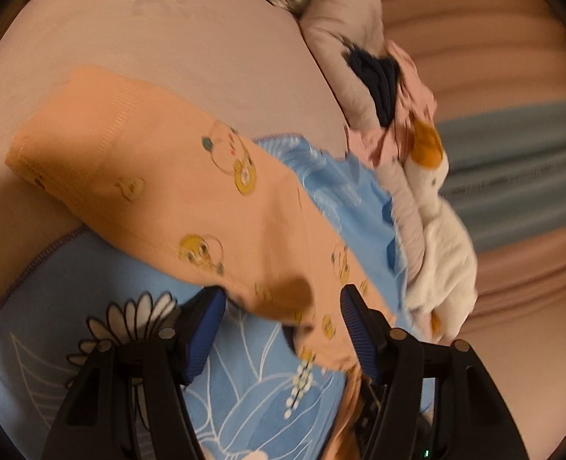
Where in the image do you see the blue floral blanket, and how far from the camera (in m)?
(247,389), 0.119 m

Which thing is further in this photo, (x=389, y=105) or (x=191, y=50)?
(x=389, y=105)

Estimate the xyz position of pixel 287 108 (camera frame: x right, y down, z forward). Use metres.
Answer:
(0.005, -0.143, 0.243)

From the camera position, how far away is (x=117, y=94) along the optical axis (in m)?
0.087

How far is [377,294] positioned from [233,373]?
286 millimetres

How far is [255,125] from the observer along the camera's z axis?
0.185 meters

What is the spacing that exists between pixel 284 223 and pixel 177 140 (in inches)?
3.74

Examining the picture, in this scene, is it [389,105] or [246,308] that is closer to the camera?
[246,308]

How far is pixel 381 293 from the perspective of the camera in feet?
1.204

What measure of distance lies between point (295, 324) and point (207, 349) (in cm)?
8.6

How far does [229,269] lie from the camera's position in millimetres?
128

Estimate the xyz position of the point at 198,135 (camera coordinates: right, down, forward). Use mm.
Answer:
(-55, -61, 133)

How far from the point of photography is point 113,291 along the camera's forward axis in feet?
0.252

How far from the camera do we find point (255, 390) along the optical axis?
12.3 centimetres

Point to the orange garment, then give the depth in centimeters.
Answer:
[142, 165], 9.8 centimeters

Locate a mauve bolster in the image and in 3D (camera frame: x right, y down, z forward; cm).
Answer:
[344, 48], at (13.1, -38.9, 36.7)

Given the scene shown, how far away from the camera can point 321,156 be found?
0.708ft

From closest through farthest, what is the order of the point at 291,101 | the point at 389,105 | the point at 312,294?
the point at 312,294
the point at 291,101
the point at 389,105

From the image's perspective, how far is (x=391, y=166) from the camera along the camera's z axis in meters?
0.449

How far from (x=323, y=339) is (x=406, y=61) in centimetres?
62.9
